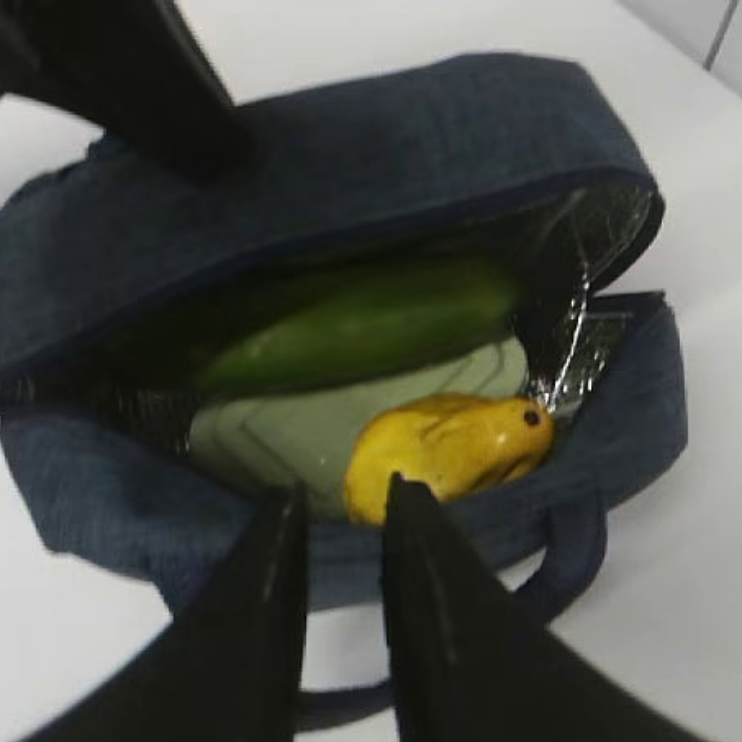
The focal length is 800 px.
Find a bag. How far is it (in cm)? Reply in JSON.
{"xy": [451, 130], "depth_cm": 23.8}
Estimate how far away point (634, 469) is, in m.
0.252
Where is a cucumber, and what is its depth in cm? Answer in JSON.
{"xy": [331, 326], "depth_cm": 30.6}
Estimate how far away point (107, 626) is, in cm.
37.4
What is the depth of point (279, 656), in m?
0.086
